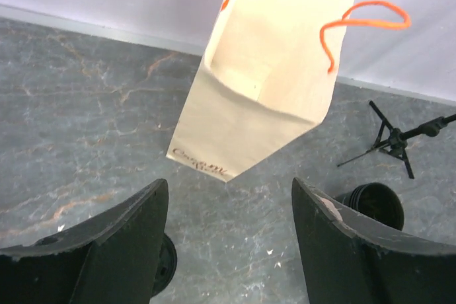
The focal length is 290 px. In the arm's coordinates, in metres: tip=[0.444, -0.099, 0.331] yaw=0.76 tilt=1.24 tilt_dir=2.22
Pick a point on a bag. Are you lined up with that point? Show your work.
Bag: at (256, 121)
Going straight down, the gripper lands at: (169, 229)
Gap right in the picture ≈ 0.052 m
Gap up in the picture ≈ 0.081 m
Picture right, in the arm's axes = (cos(yaw), sin(yaw)) = (cos(0.76), sin(0.76)) = (0.725, 0.689)
Picture up, in the arm's axes = (-sin(yaw), cos(yaw)) = (-0.689, 0.725)
Move = gap right · picture right + gap up · picture up = 0.052 · (0.725, 0.689) + 0.081 · (-0.689, 0.725) = (-0.018, 0.095) m
New position = tip + move = (0.444, -0.099) + (-0.018, 0.095) = (0.426, -0.004) m
Length of the move = √((-0.018)² + 0.095²) = 0.097 m
Lined up (within 0.02 m)? 0.097 ≥ 0.02, so no
